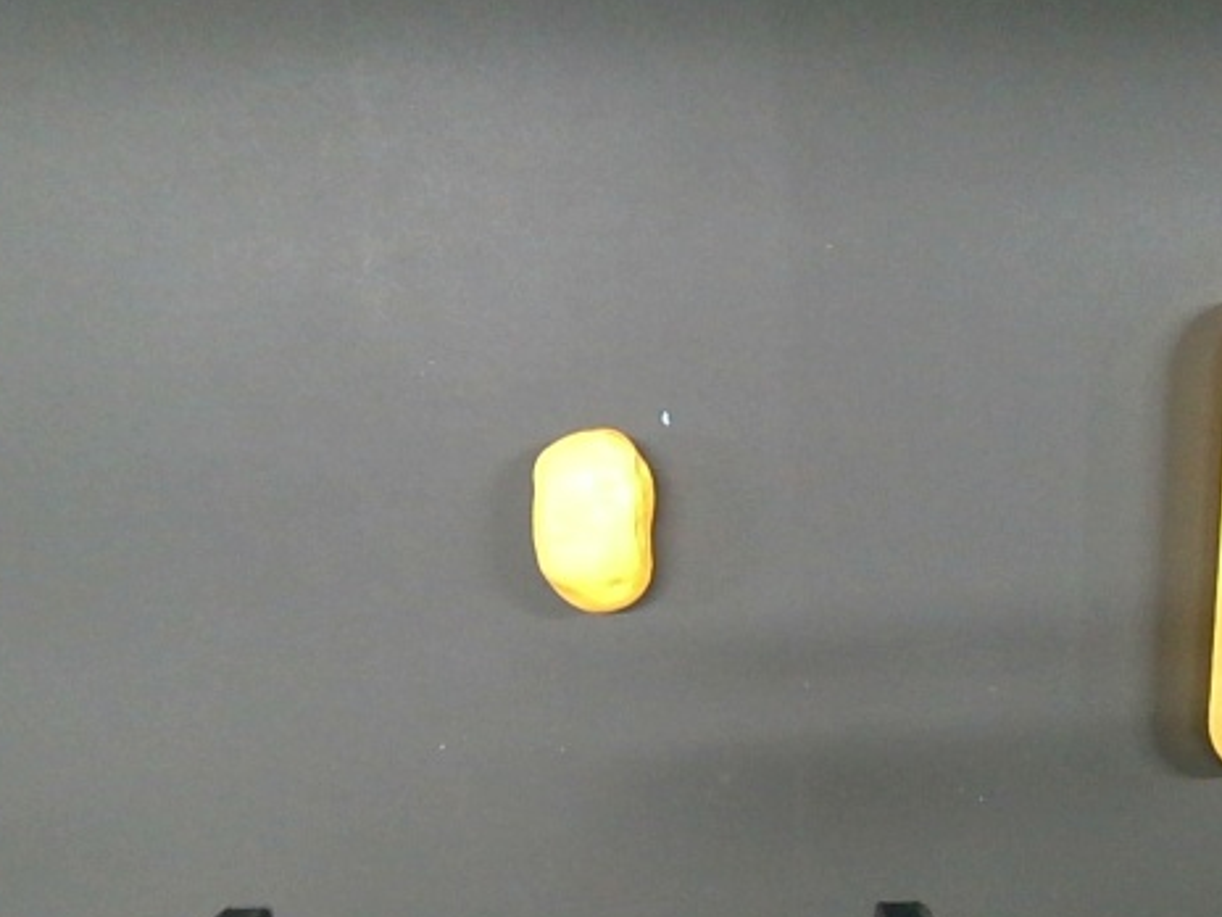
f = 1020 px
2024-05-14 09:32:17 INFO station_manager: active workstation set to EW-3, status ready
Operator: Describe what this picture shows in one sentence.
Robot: A rounded, lumpy yellow object lies on a plain dark grey surface, with the edge of another yellow item just visible at the right.
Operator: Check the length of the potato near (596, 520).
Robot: 0.093 meters
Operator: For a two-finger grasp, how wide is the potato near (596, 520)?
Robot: 0.062 meters
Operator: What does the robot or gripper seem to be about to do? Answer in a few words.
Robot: Pick up the yellow object
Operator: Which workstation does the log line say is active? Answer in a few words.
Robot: EW-3
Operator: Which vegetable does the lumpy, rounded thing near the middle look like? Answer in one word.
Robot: Potato
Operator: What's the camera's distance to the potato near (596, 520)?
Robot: 0.500 meters
